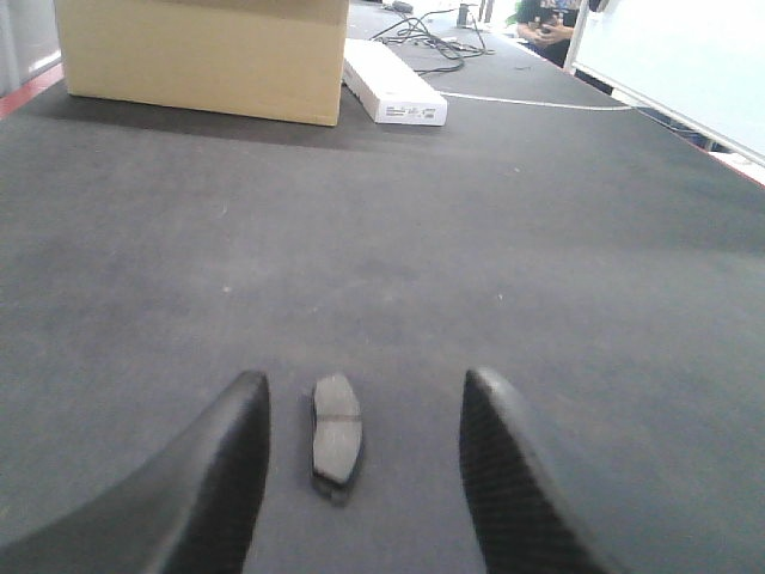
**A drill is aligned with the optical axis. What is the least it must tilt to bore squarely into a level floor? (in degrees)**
~58 deg

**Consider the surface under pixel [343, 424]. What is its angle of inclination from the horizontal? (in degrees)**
~2 deg

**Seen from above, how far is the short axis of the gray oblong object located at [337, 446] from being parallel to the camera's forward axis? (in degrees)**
~84 deg

